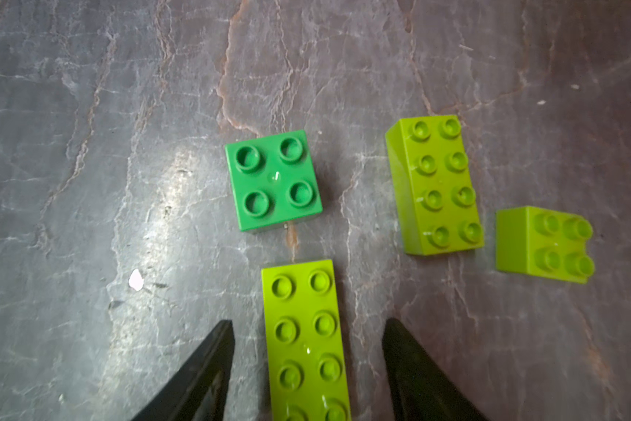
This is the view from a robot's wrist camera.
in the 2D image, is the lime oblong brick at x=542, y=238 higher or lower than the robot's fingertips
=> higher
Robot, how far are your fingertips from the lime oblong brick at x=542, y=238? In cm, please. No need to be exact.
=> 12 centimetres
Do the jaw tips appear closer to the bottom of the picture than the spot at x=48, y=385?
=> no
